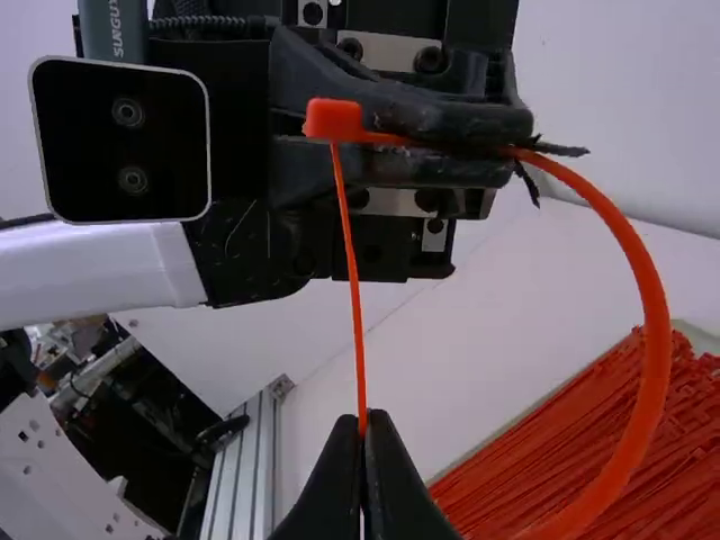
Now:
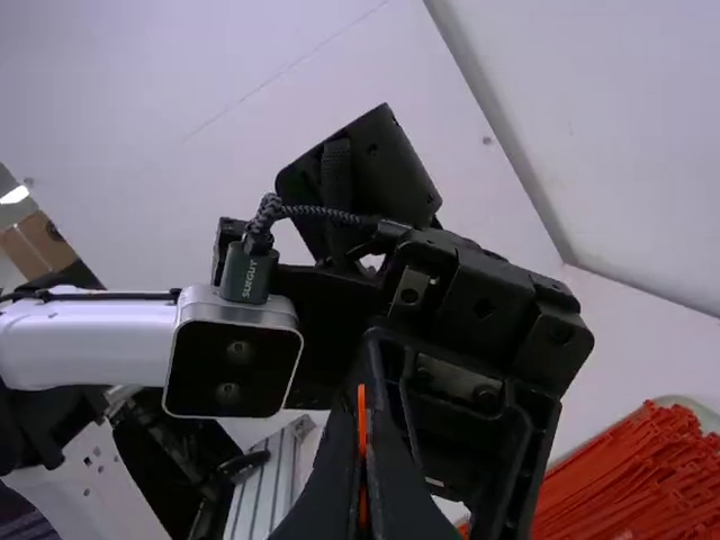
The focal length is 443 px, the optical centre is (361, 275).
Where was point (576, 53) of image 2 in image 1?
out of view
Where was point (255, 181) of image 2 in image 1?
hidden
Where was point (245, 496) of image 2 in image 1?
[226, 463]
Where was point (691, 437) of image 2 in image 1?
[683, 360]
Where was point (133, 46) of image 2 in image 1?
out of view
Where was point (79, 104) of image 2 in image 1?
out of view
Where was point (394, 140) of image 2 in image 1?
moved
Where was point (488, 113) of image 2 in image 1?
hidden
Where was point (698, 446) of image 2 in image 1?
[691, 368]
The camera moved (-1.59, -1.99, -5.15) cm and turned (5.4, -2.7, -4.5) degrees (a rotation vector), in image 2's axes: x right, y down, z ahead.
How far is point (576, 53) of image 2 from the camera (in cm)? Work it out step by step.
Match in image 1: out of view, so can't triangulate
Depth by eye ~ 56.1 cm
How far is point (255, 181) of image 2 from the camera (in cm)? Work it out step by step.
Match in image 1: hidden, so can't triangulate
Depth by eye ~ 80.1 cm
